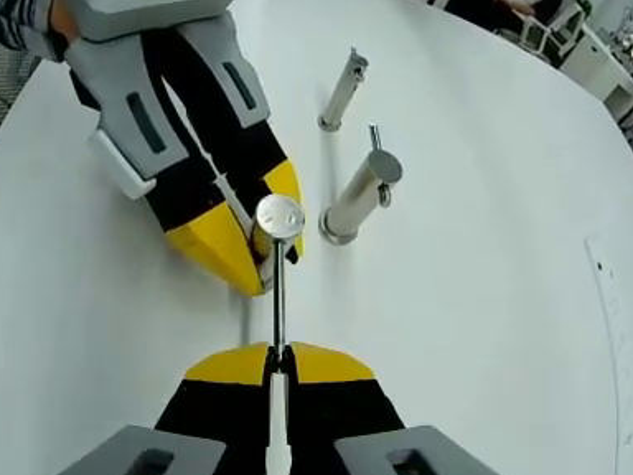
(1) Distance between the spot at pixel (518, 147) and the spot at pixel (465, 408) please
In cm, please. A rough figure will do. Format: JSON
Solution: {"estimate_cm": 30}
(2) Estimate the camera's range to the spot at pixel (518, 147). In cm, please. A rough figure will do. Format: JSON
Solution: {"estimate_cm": 35}
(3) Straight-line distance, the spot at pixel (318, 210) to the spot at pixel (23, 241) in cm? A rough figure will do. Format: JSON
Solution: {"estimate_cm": 18}
